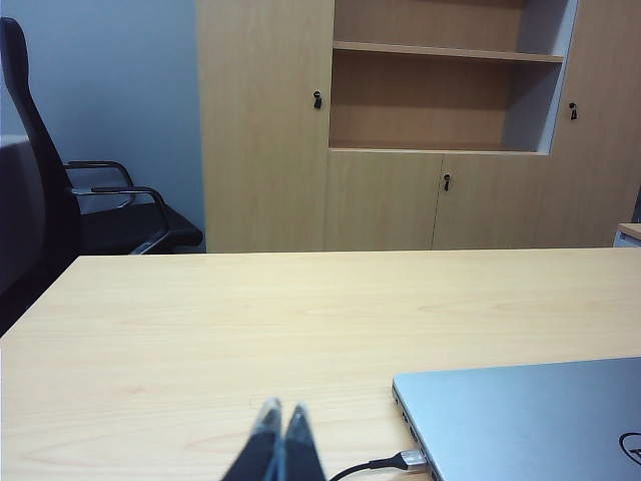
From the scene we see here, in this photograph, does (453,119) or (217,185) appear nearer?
(217,185)

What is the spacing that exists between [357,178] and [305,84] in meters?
0.435

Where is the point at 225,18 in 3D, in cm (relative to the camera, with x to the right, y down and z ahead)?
(-37.5, -81.1, 166.2)

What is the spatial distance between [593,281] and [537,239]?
1612 millimetres

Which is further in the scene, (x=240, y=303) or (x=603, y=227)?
(x=603, y=227)

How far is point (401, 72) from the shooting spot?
225.3 cm

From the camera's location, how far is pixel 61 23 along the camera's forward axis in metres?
1.974

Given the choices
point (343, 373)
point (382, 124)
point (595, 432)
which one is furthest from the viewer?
point (382, 124)

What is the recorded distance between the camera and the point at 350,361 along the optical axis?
0.460 meters

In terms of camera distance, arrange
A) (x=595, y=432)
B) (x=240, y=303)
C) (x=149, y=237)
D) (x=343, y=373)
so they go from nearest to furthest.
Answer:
1. (x=595, y=432)
2. (x=343, y=373)
3. (x=240, y=303)
4. (x=149, y=237)

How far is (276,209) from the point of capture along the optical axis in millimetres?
1928

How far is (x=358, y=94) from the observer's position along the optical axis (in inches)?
88.75

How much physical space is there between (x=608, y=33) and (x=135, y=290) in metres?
2.162

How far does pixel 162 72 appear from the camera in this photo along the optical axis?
2.117 metres

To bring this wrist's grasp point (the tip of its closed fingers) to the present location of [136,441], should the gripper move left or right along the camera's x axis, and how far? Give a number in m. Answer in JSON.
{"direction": "left", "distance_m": 0.137}

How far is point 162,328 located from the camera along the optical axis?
0.507m

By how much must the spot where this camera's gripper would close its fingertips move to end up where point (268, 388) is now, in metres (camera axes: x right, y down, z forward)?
(-0.045, 0.095, 0.318)

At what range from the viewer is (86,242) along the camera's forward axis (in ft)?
5.733

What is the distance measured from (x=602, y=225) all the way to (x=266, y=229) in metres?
1.623

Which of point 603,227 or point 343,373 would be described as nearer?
point 343,373

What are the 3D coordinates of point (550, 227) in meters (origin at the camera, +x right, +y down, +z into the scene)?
(1.056, -0.066, 2.181)

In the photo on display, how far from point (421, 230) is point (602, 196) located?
2.956 feet

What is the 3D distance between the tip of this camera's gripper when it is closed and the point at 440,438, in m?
0.277

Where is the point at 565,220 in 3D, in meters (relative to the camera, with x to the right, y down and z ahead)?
(1.128, -0.099, 2.182)

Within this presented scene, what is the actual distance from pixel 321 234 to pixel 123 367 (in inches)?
62.21

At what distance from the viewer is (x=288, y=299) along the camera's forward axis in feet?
1.928

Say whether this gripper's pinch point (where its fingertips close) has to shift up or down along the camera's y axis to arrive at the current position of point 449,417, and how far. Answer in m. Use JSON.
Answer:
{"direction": "down", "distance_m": 0.099}
